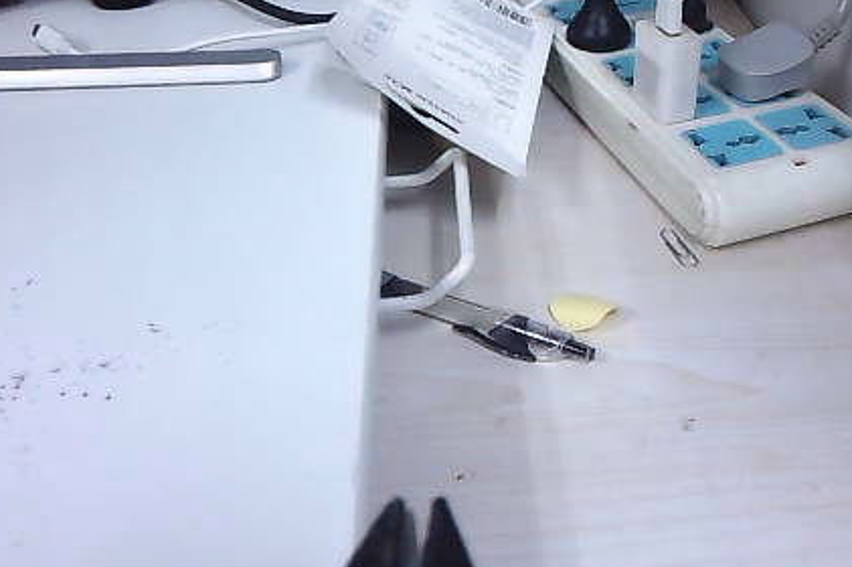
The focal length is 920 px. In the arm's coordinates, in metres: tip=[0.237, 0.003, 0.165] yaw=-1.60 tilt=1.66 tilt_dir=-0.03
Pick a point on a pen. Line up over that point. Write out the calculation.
Pen: pixel (504, 329)
Spot straight below the gripper: below the picture
Error right in the picture: about 0.001 m
Error up in the picture: about 0.222 m
Picture right, in the arm's axes = (cos(yaw), sin(yaw)) = (cos(-1.60), sin(-1.60)) = (-0.029, -1.000)
Picture up, in the arm's axes = (-sin(yaw), cos(yaw)) = (1.000, -0.029)
Move = error right * picture right + error up * picture up = 0.001 * (-0.029, -1.000) + 0.222 * (1.000, -0.029) = (0.222, -0.007) m
Target = tip + move = (0.237, 0.003) + (0.222, -0.007) = (0.459, -0.004) m
Length of the move = sqrt(0.222^2 + (-0.007)^2) = 0.222 m
Lined up to begin with (within 0.02 m)? 0.222 >= 0.02, so no
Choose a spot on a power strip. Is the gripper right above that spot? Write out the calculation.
Power strip: pixel (717, 120)
Spot straight below the gripper: below the picture
Error right in the picture: about 0.100 m
Error up in the picture: about 0.332 m
Picture right, in the arm's axes = (cos(yaw), sin(yaw)) = (cos(-1.60), sin(-1.60)) = (-0.029, -1.000)
Picture up, in the arm's axes = (-sin(yaw), cos(yaw)) = (1.000, -0.029)
Move = error right * picture right + error up * picture up = 0.100 * (-0.029, -1.000) + 0.332 * (1.000, -0.029) = (0.329, -0.110) m
Target = tip + move = (0.237, 0.003) + (0.329, -0.110) = (0.566, -0.107) m
Length of the move = sqrt(0.329^2 + (-0.110)^2) = 0.347 m
Lined up (within 0.02 m)? 0.347 >= 0.02, so no
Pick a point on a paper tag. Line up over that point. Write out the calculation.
Paper tag: pixel (448, 59)
Spot straight below the gripper: below the picture
Error right in the picture: about -0.027 m
Error up in the picture: about 0.339 m
Picture right, in the arm's axes = (cos(yaw), sin(yaw)) = (cos(-1.60), sin(-1.60)) = (-0.029, -1.000)
Picture up, in the arm's axes = (-sin(yaw), cos(yaw)) = (1.000, -0.029)
Move = error right * picture right + error up * picture up = -0.027 * (-0.029, -1.000) + 0.339 * (1.000, -0.029) = (0.340, 0.017) m
Target = tip + move = (0.237, 0.003) + (0.340, 0.017) = (0.577, 0.020) m
Length of the move = sqrt(0.340^2 + 0.017^2) = 0.340 m
Lined up to begin with (within 0.02 m)? 0.340 >= 0.02, so no
